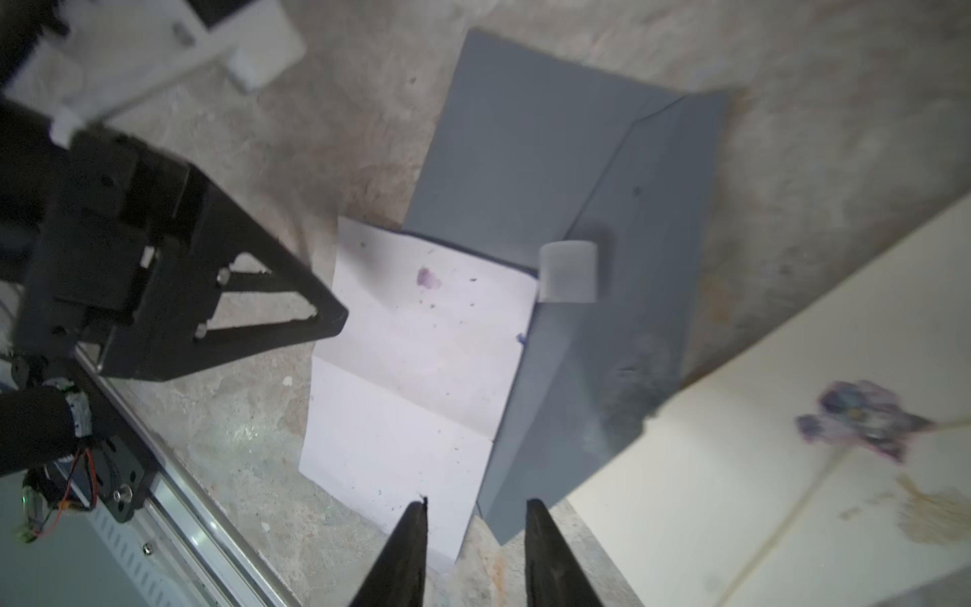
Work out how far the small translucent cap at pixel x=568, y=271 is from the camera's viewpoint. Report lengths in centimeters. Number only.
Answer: 16.9
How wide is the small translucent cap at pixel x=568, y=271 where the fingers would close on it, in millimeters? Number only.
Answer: 28
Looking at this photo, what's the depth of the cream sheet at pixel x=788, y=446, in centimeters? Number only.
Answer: 14.5
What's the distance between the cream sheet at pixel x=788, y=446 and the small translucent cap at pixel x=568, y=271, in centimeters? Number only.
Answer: 11.7
